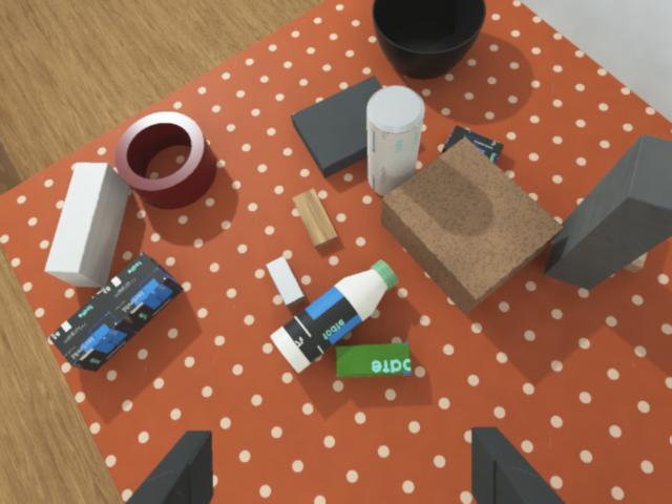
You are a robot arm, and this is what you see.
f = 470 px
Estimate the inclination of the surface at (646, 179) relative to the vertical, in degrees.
90°
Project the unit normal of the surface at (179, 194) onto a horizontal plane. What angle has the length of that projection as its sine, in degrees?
90°
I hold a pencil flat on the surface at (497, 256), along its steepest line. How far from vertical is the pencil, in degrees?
90°
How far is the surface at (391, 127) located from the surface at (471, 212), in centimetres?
11.9 centimeters
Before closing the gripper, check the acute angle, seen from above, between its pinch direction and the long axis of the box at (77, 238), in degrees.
86°
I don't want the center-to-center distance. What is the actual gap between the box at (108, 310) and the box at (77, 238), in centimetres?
2.6 centimeters
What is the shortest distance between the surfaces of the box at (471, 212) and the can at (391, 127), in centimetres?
1.0 centimeters
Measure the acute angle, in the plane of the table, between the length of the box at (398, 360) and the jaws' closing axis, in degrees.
1°
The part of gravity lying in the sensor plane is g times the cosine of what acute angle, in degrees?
69°
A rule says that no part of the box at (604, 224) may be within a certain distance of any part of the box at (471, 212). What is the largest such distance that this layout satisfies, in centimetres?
0.7 centimeters
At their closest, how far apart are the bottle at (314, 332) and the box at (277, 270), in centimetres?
1.6 centimeters
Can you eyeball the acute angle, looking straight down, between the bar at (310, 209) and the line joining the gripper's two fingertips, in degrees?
66°
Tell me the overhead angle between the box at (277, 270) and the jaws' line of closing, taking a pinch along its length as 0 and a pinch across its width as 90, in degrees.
63°
